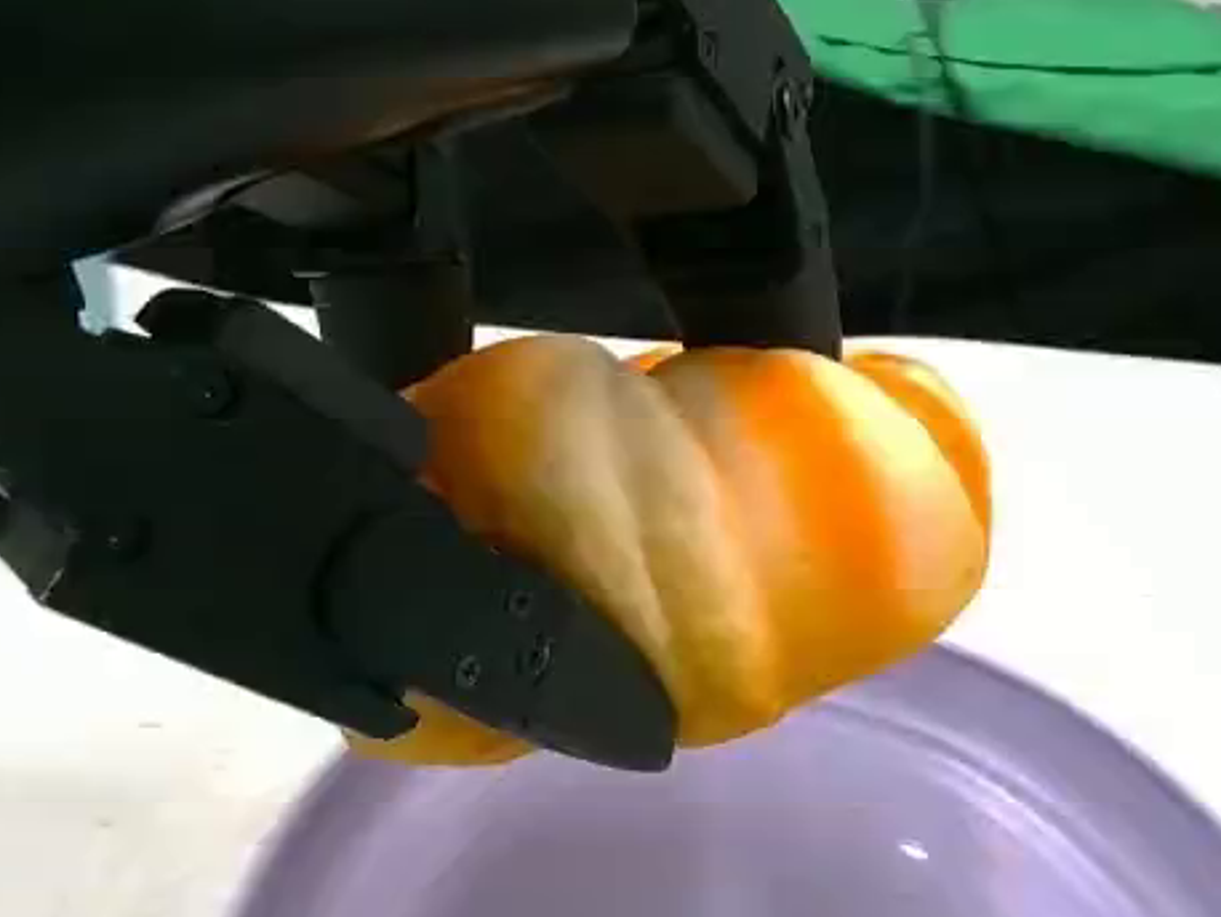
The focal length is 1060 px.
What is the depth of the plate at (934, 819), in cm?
21.3
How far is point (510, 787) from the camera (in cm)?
22.9
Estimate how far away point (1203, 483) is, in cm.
38.7
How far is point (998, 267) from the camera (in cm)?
64.2
